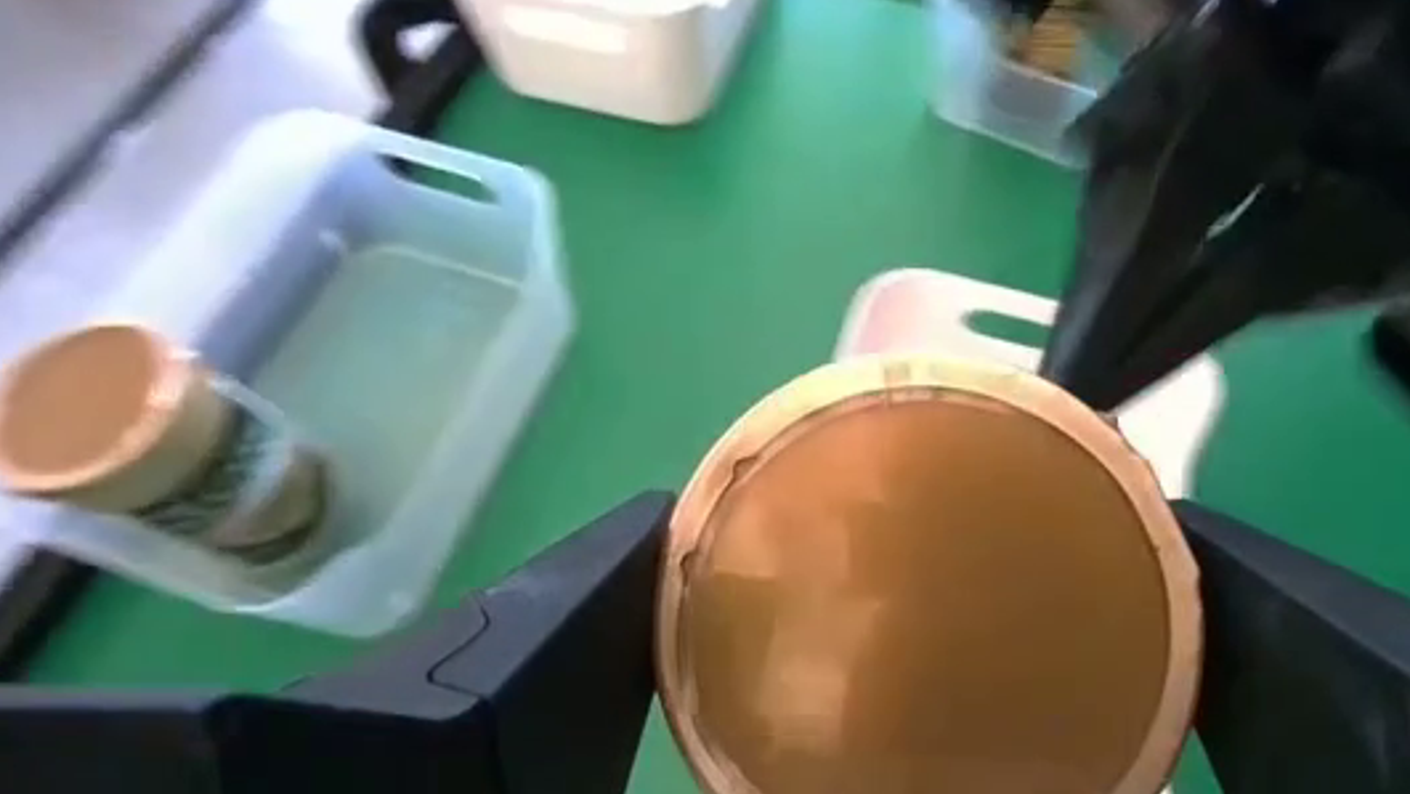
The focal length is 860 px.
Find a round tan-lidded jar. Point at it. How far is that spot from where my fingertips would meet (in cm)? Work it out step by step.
Where the fingertips would meet: at (907, 544), depth ≈ 11.0 cm
Round tan-lidded jar: at (930, 612), depth ≈ 8.8 cm
Forward = object depth − fingertip depth = 8.8 − 11.0 = -2.2 cm
Right of the fingertips ≈ 0.0 cm
Down from the fingertips ≈ 0.3 cm
Straight-line distance = √(forward² + right² + down²) = √((-2.2)² + 0.0² + 0.3²) = 2.2 cm
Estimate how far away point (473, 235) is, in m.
0.405
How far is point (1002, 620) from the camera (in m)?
0.087
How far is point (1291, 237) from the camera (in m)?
0.166
